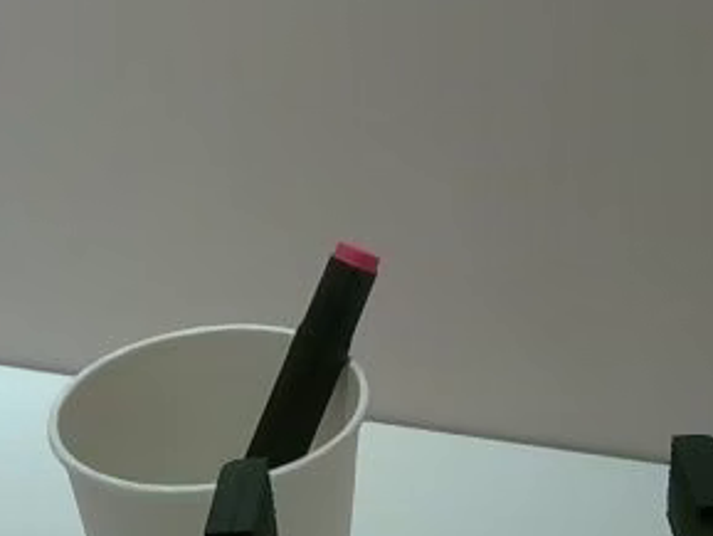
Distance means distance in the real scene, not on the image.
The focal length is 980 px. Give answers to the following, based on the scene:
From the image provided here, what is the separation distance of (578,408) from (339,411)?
0.184m

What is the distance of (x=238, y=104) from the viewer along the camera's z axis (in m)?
0.439

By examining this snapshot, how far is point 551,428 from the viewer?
466 millimetres

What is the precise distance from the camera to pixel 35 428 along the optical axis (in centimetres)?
49.5

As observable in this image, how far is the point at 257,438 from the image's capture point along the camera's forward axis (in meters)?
0.304

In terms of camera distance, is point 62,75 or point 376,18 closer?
point 376,18

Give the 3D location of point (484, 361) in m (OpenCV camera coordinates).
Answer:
(0.061, 0.044, 0.461)

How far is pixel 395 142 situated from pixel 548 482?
0.170m

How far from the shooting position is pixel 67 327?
529 millimetres

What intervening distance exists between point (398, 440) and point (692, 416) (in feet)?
0.459

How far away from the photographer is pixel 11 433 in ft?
1.607

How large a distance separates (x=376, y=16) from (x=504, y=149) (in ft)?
0.255

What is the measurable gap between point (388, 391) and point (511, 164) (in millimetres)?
138

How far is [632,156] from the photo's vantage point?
1.286ft

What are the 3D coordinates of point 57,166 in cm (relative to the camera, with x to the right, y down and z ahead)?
(-14.4, -5.0, 48.4)

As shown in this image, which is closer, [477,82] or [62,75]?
[477,82]

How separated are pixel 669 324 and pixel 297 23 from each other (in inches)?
8.21

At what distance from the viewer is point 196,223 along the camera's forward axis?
1.559 feet

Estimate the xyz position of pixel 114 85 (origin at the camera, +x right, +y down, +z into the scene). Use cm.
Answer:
(-11.0, -8.5, 45.4)

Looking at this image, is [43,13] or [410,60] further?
[43,13]

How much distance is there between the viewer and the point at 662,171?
391 millimetres
